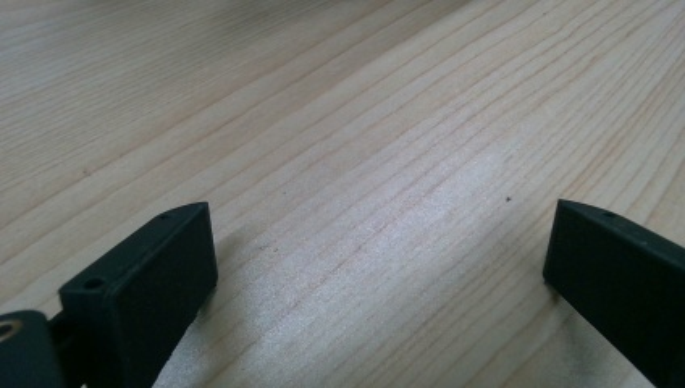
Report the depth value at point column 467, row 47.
The depth is 15.3 cm.

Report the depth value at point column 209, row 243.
The depth is 8.6 cm.

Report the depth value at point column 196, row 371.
The depth is 9.4 cm.

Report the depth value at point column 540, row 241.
The depth is 11.0 cm.

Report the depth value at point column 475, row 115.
The depth is 13.4 cm.

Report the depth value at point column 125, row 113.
The depth is 13.5 cm.

